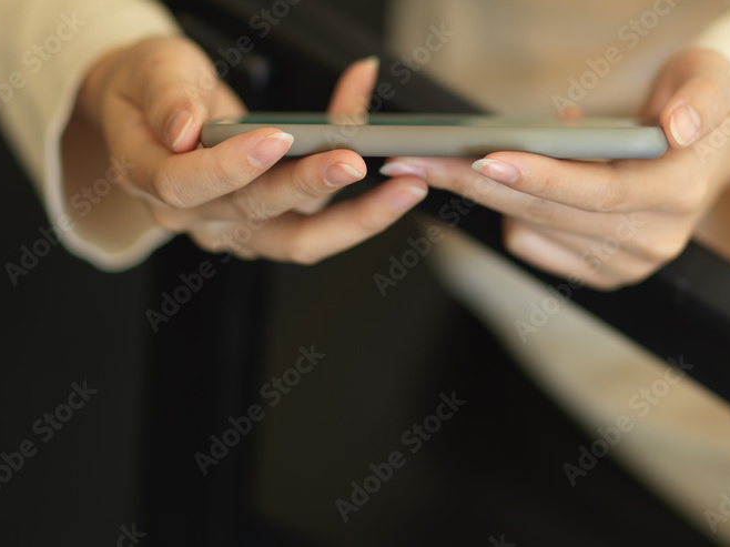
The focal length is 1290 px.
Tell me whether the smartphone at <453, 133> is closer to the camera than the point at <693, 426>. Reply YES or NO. YES.
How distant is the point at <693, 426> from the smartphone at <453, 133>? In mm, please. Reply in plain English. A string stretched from the smartphone at <453, 133> to the point at <693, 426> would measure 219 mm.
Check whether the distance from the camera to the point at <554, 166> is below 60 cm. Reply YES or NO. YES.
